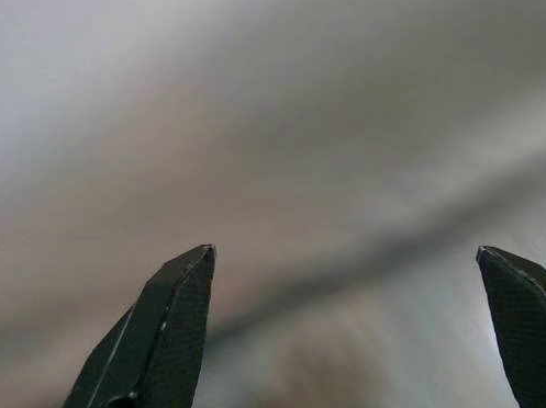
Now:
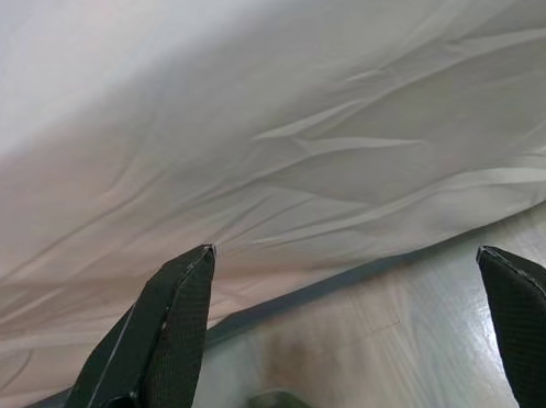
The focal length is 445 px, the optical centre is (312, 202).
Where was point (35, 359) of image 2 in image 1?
out of view
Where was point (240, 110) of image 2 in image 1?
hidden
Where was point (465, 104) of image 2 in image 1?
[372, 239]
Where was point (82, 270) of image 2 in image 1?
out of view
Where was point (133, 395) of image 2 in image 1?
on the gripper
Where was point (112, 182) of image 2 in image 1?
hidden
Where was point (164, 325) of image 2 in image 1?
on the gripper
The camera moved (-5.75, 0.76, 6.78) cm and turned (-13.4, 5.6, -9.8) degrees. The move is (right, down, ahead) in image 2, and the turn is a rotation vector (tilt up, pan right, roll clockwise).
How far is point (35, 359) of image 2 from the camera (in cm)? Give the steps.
In image 1: out of view, so can't triangulate
Estimated depth: about 25.1 cm
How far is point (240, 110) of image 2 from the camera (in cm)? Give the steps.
In image 1: hidden, so can't triangulate
Estimated depth: about 15.6 cm
